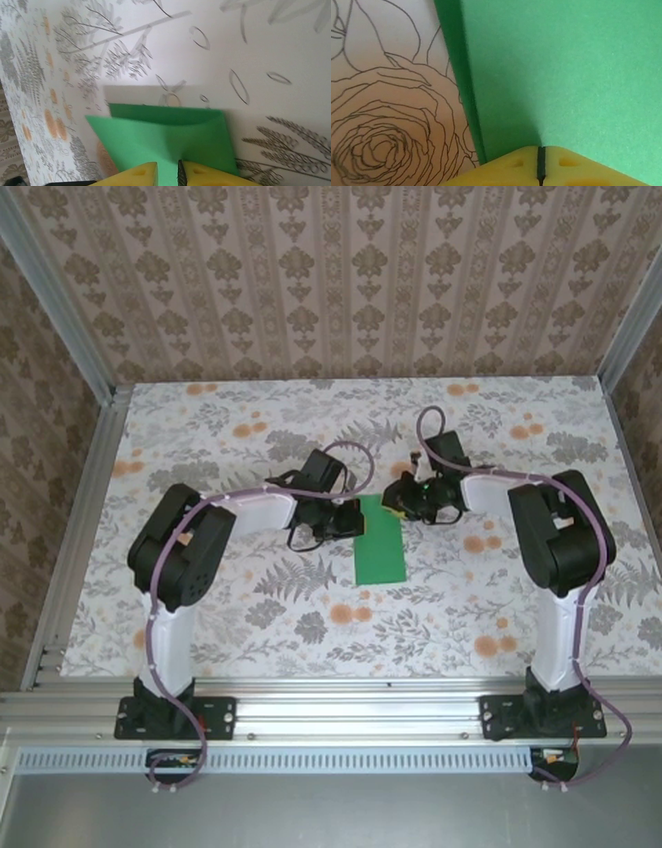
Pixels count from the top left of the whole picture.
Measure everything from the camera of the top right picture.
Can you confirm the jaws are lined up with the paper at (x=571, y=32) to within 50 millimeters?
yes
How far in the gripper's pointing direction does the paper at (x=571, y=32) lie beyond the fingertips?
0.4 inches
